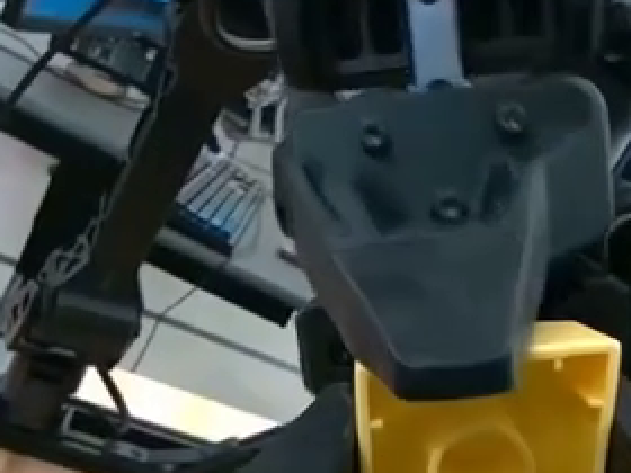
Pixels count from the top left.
Find the distance between the surface at <70, 190> and the camera. In mm, please.
=> 1016 mm
I need the actual distance from the surface at <70, 190> to the surface at <445, 320>, not the on-screen one. In mm, please.
=> 998 mm
Compute the norm of the vector from the surface at <190, 104> to the surface at <66, 10>. In mm, please.
=> 481 mm
